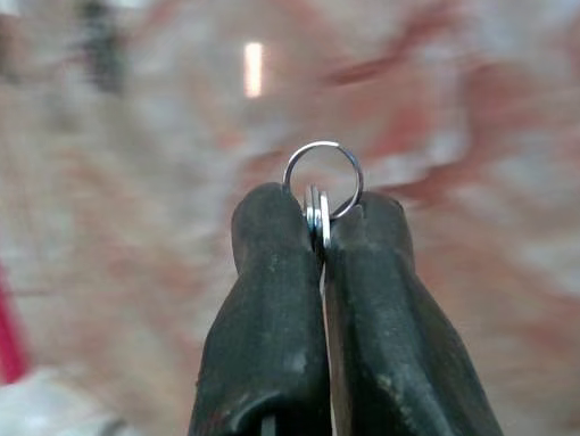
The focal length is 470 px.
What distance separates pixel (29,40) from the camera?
Depth: 45.1 cm.
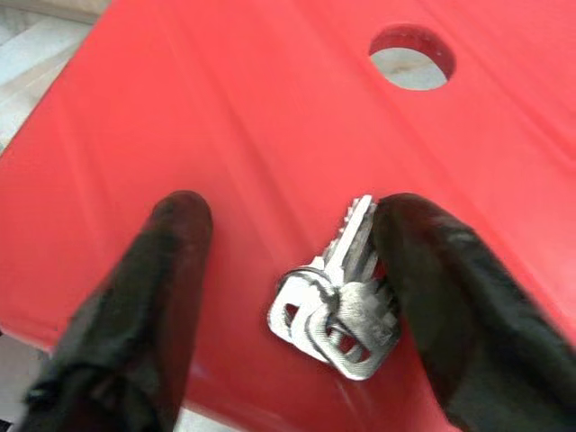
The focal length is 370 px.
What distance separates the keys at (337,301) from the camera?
Depth: 9.0 cm.
